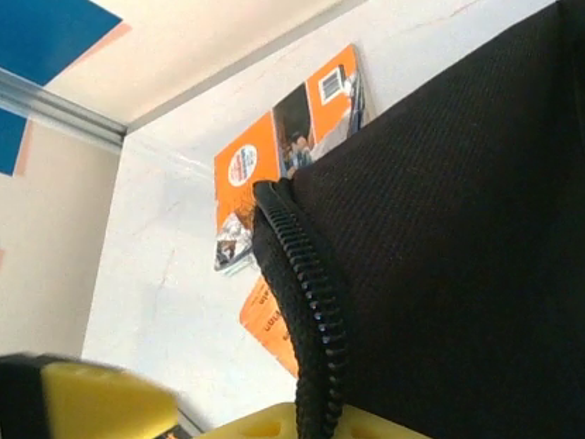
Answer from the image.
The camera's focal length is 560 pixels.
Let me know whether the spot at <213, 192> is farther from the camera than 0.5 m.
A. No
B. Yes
B. Yes
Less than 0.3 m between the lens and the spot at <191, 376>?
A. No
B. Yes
A. No
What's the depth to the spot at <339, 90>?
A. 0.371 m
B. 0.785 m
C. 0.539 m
C. 0.539 m
